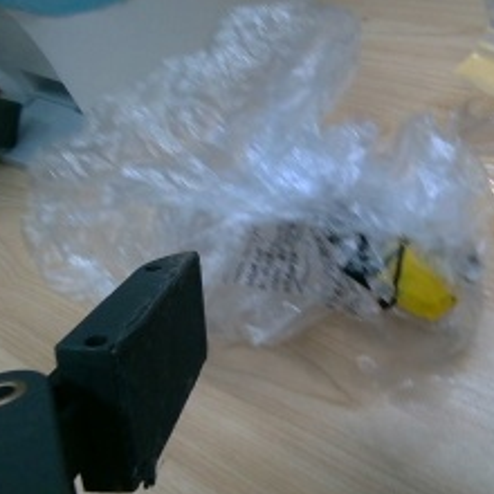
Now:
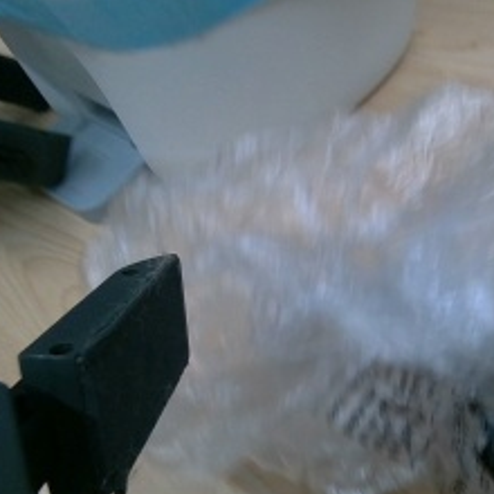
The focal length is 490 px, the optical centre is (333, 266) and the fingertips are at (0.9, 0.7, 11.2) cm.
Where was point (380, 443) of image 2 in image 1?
[275, 284]
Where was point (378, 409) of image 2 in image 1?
[266, 261]
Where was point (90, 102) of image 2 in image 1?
[36, 78]
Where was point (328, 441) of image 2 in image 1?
[242, 297]
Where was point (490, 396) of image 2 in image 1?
[340, 227]
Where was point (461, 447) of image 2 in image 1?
[331, 268]
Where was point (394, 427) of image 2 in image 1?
[281, 270]
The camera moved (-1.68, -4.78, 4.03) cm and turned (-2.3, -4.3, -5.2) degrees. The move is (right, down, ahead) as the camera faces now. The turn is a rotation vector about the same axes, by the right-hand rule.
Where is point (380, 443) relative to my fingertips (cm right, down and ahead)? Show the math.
In image 1: (275, 284)
Lens distortion: small
With the camera's turn undone = (275, 284) rotated by (2.3, 4.3, 5.2) degrees = (312, 261)
Shift in y = 261 - 443 = -182 px
Pixels from centre = 261 - 266 = -5 px
Depth = (focal length * move down - pixels from centre * move ahead) / shift = (490 * (-4.78) - (-5) * 4.03) / (-182) = (-2342.2 - (-20.15)) / (-182) = -2322.05 / (-182) = 12.8 cm
Right of the camera = (x - centre x) * depth / focal length = (380 - 333) * 12.8 / 490 = 1.2 cm
Down from the camera = (y - centre y) * depth / focal length = (443 - 266) * 12.8 / 490 = 4.6 cm
Offset = (right, down, depth) - fingertips = (1.2, 4.6, 12.8) - (0.9, 0.7, 11.2) = (0.3, 3.9, 1.6) cm
Is that point where the fingertips would close? no
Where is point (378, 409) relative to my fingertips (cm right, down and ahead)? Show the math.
In image 1: (266, 261)
Lens distortion: small
With the camera's turn undone = (266, 261) rotated by (2.3, 4.3, 5.2) degrees = (305, 237)
Shift in y = 237 - 409 = -172 px
Pixels from centre = 237 - 266 = -29 px
Depth = (focal length * move down - pixels from centre * move ahead) / shift = (490 * (-4.78) - (-29) * 4.03) / (-172) = (-2342.2 - (-116.87)) / (-172) = -2225.33 / (-172) = 12.9 cm
Right of the camera = (x - centre x) * depth / focal length = (378 - 333) * 12.9 / 490 = 1.2 cm
Down from the camera = (y - centre y) * depth / focal length = (409 - 266) * 12.9 / 490 = 3.8 cm
Offset = (right, down, depth) - fingertips = (1.2, 3.8, 12.9) - (0.9, 0.7, 11.2) = (0.3, 3.1, 1.7) cm
Is that point where the fingertips would close? no
